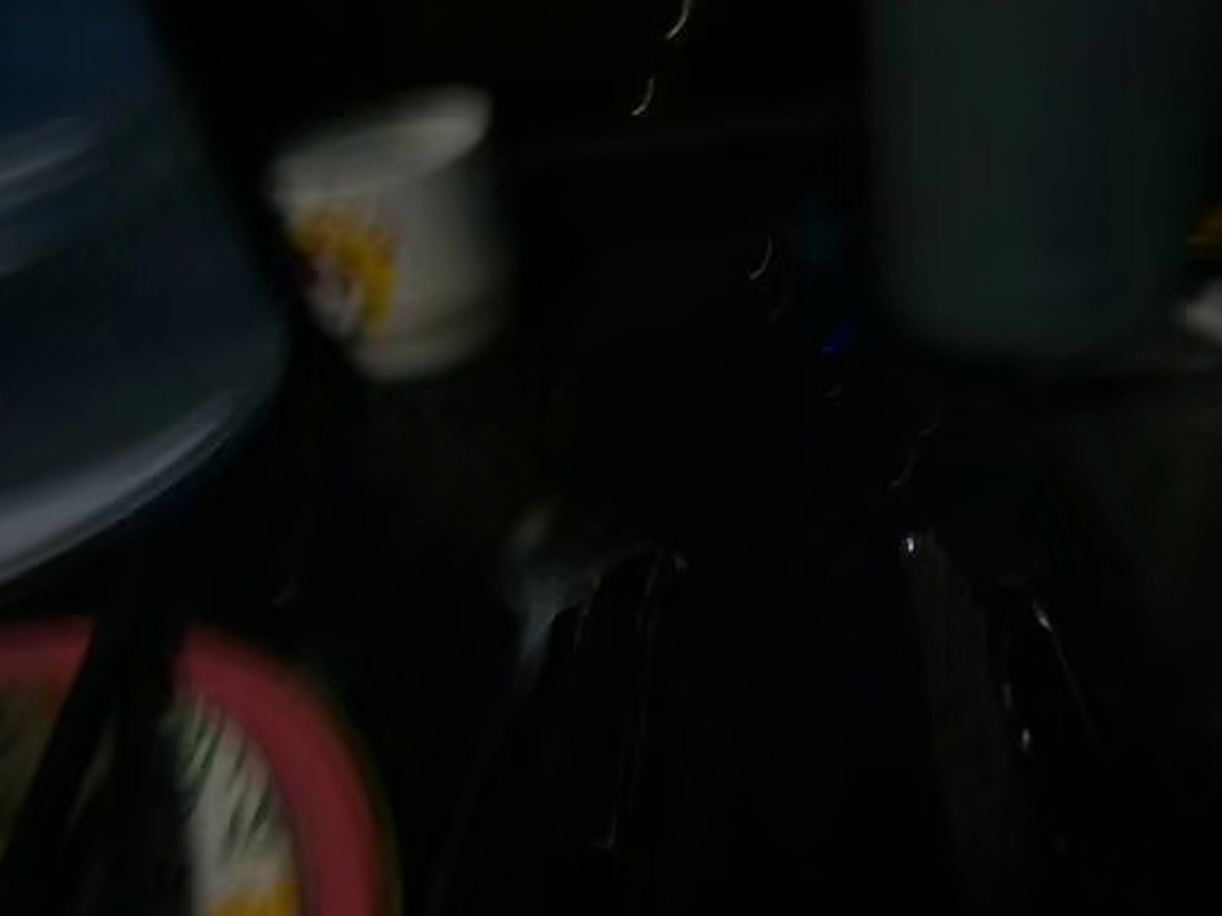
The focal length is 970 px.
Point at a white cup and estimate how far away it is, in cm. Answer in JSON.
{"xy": [383, 194], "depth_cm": 34.1}
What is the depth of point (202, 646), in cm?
23.0
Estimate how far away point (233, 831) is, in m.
0.18
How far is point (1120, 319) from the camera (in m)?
0.33
